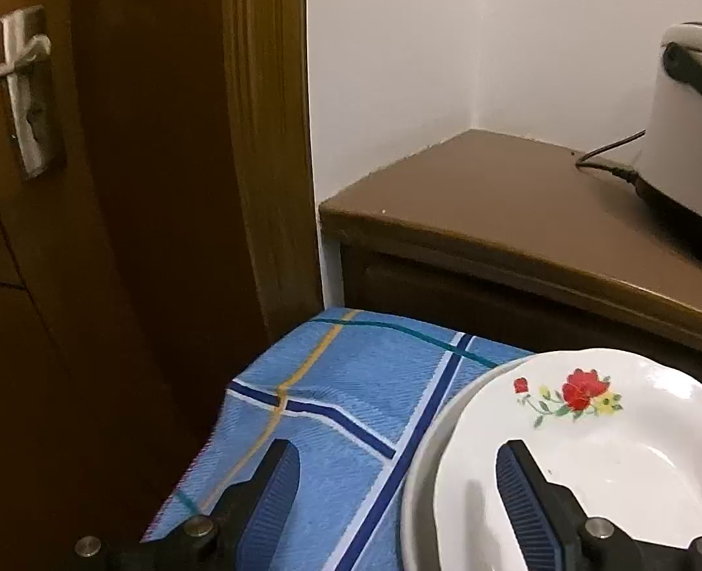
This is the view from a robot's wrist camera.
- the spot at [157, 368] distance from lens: 43 centimeters
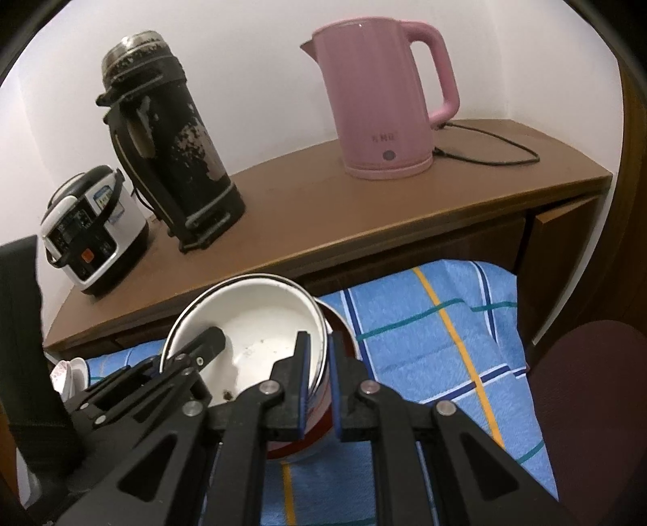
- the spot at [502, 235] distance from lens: 26 centimeters
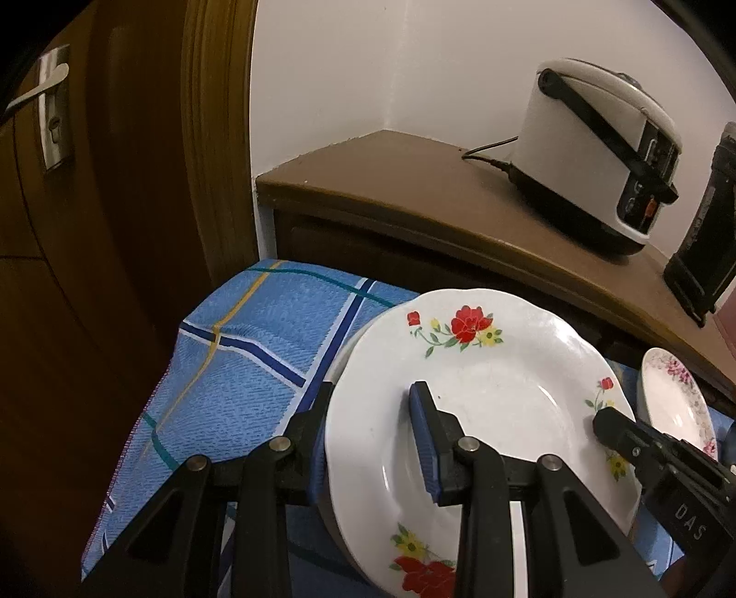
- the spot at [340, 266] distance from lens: 26 centimeters
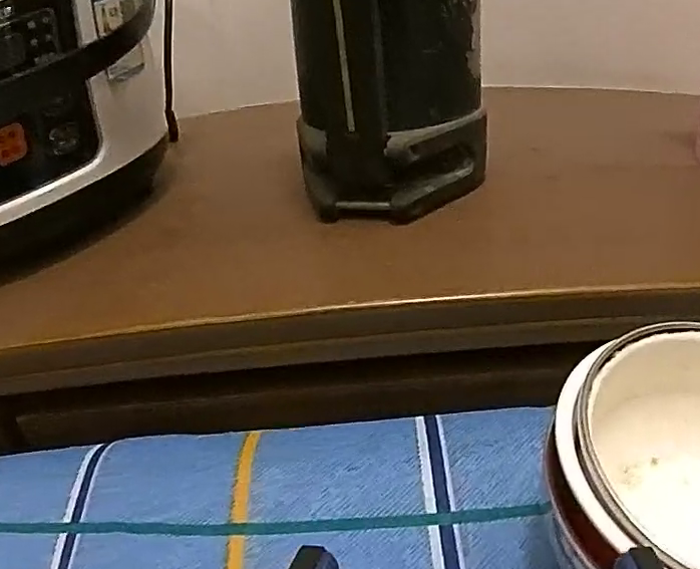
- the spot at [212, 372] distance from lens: 29 centimeters
